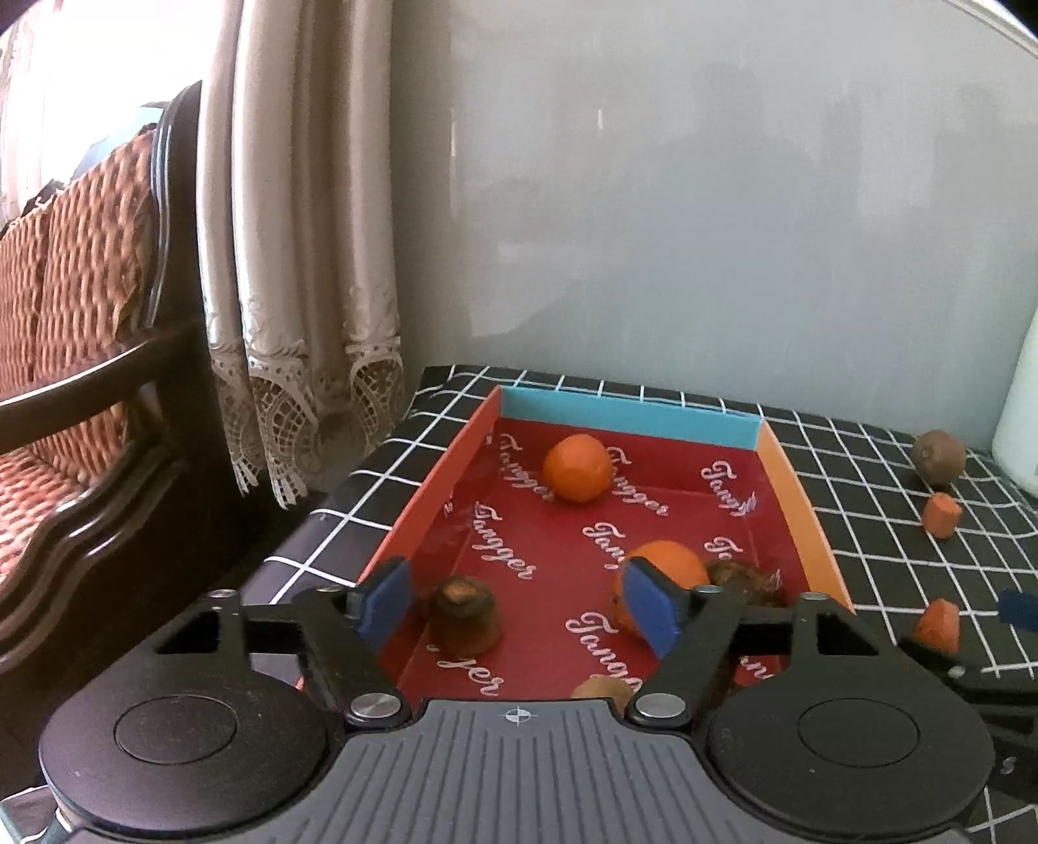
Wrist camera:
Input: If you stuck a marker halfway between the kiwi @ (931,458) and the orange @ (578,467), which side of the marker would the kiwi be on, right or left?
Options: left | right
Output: right
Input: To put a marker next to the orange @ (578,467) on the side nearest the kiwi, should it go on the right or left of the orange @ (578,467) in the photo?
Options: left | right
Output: right
